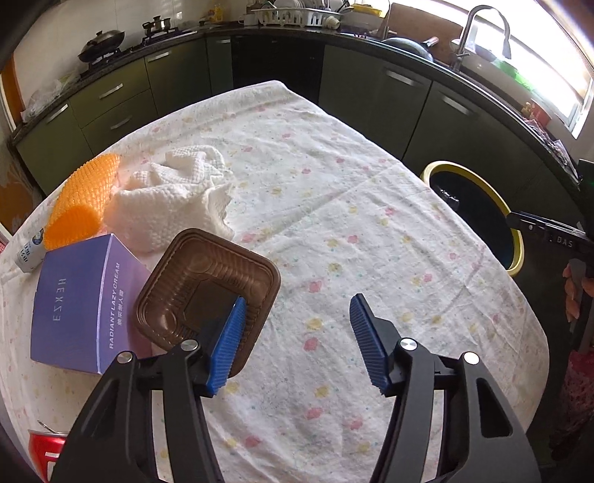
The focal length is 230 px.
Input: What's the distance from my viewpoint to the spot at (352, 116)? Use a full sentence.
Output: The depth of the spot at (352, 116) is 731 millimetres.
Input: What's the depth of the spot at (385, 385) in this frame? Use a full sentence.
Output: The distance from the camera to the spot at (385, 385) is 62 millimetres.
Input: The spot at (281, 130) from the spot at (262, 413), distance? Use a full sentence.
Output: The vector from the spot at (281, 130) to the spot at (262, 413) has a length of 268 millimetres.
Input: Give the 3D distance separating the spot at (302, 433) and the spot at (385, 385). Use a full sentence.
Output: A straight line from the spot at (302, 433) to the spot at (385, 385) would be 74 millimetres long.
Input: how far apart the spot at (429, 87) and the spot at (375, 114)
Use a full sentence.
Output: From the spot at (429, 87) to the spot at (375, 114) it is 232 millimetres.
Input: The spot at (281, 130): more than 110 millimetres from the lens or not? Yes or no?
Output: Yes.
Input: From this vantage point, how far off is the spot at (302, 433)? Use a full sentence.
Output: The camera is separated from the spot at (302, 433) by 97 millimetres.
